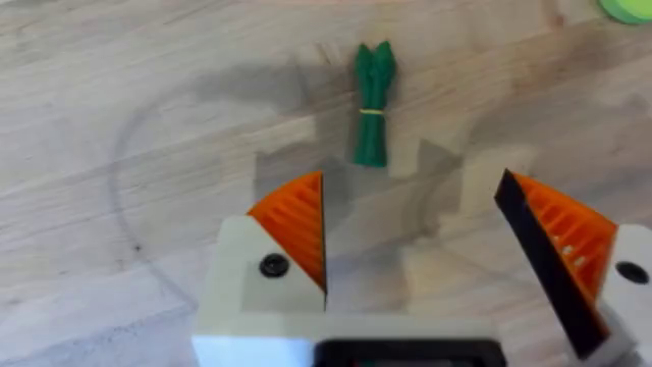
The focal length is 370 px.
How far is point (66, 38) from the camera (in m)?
0.31
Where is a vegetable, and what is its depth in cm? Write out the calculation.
Position in the image: (372, 104)
Edge pixels: (374, 47), (374, 166)
Apparent span = 166 - 47 = 119 px
Physical span ~ 10.3 cm
Depth = focal length * physical span / apparent span = 370 * 10.3 / 119 = 32.0 cm
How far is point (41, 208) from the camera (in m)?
0.32
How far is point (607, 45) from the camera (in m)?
0.36
